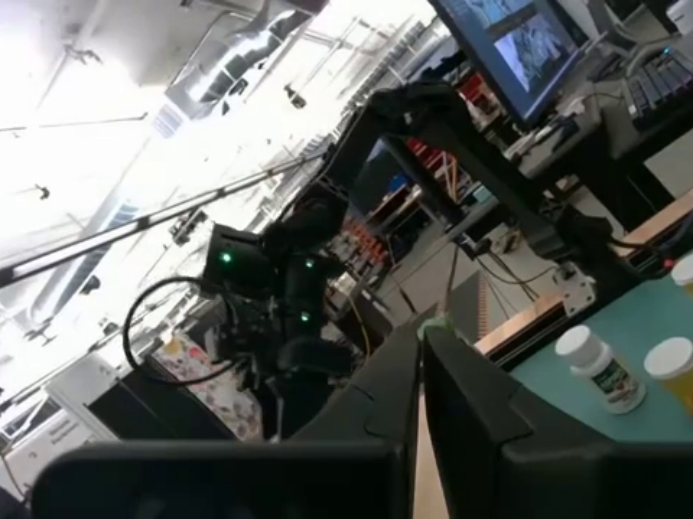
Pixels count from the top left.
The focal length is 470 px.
Input: Say whether point <119, 257> sits closer to the lens than point <478, 55> does. (yes/no)
Output: no
Input: Compute the depth of point <545, 245> in camera coordinates.
Output: about 648 mm
Input: From where this photo was taken, how far away is point <508, 290>?
Output: about 1388 mm
Input: What's the depth of point <506, 343> in this frame?
Output: about 774 mm
Input: How much distance separates the camera from point <123, 199>?
Output: about 4076 mm
